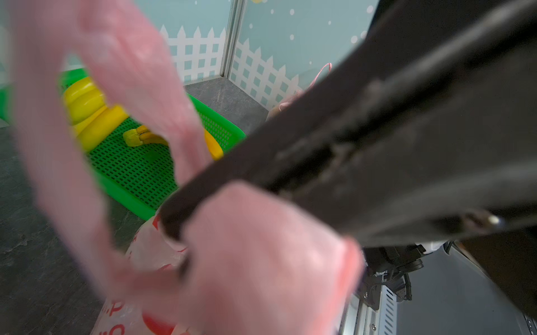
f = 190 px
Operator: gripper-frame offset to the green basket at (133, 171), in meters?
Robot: 0.290 m left, then 0.106 m down, then 0.281 m forward
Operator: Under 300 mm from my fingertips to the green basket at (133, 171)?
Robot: No
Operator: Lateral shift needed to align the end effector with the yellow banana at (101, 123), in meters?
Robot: 0.334 m left
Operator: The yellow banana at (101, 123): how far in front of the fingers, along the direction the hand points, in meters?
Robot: 0.299 m
